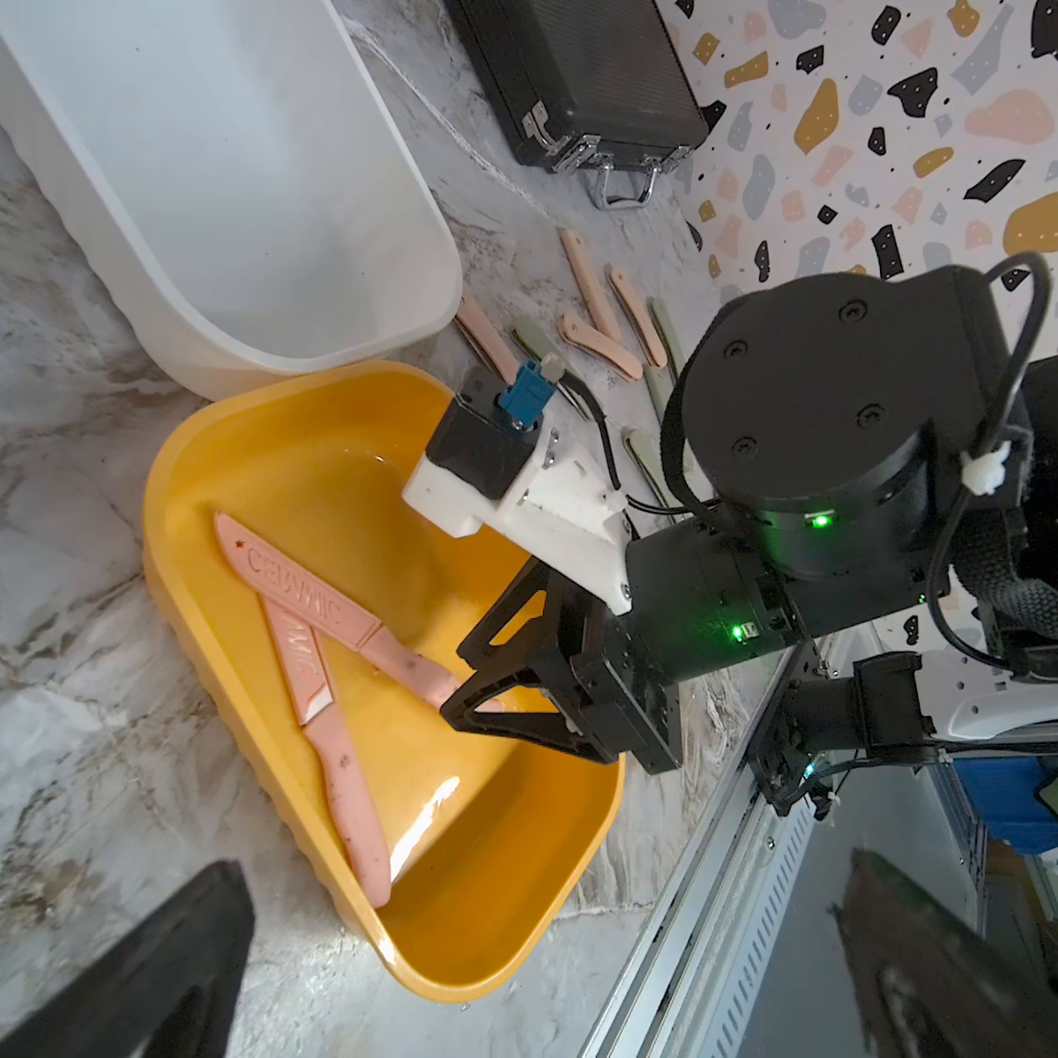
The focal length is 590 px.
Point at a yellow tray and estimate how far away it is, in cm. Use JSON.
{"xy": [300, 457], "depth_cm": 29.5}
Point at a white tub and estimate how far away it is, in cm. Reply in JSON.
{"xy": [199, 126], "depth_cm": 30.3}
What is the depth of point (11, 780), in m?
0.202
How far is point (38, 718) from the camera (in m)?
0.210
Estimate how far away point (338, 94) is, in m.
0.314
